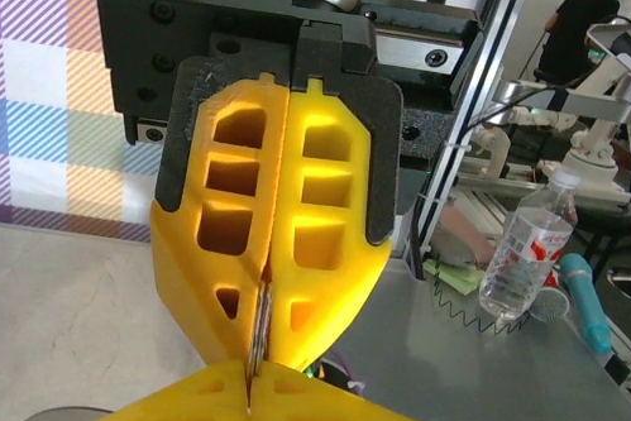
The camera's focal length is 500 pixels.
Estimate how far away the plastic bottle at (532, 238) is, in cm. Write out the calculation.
Real size ≈ 22.5 cm
Edge pixels: (492, 314), (568, 172)
Size in the image = √((568 - 492)² + (314 - 172)²) = 161 px
Distance = focal length · real size / size in the image = 500 · 22.5 / 161 = 69.9 cm
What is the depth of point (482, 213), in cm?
104.0
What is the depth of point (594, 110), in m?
0.69
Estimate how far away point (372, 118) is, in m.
0.11
